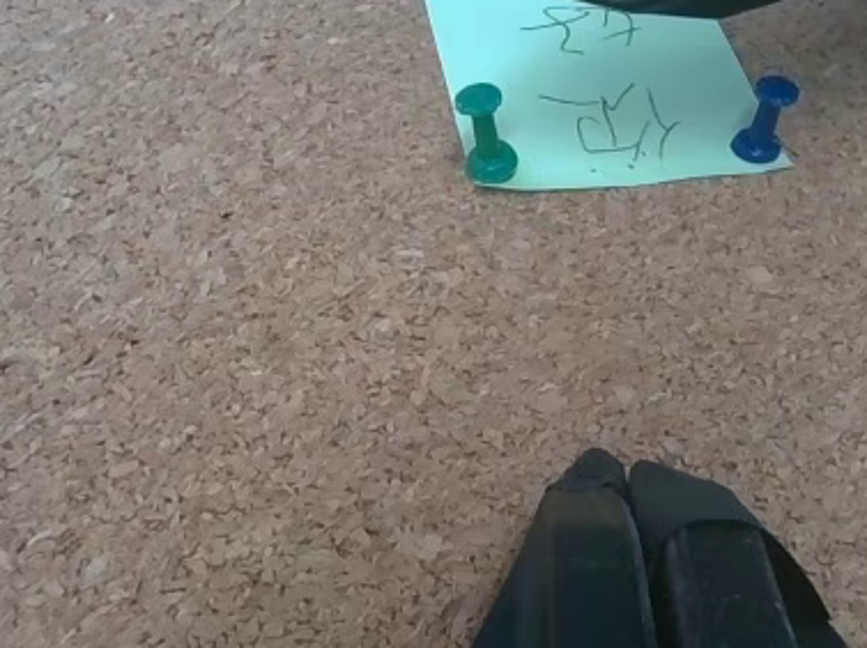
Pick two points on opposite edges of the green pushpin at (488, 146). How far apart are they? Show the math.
Actual size: about 1.5 cm
Edges: (477, 83), (496, 185)
Size in the image = sqrt((496 - 477)^2 + (185 - 83)^2) = 104 px
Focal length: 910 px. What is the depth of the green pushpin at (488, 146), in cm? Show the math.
Distance from the camera = focal length * actual size / size in the image = 910 * 1.5 / 104 = 13.1 cm
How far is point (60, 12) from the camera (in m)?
0.152
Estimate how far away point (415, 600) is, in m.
0.099
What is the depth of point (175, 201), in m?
0.129
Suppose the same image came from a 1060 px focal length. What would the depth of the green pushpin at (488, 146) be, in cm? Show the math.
Distance from the camera = focal length * actual size / size in the image = 1060 * 1.5 / 104 = 15.3 cm
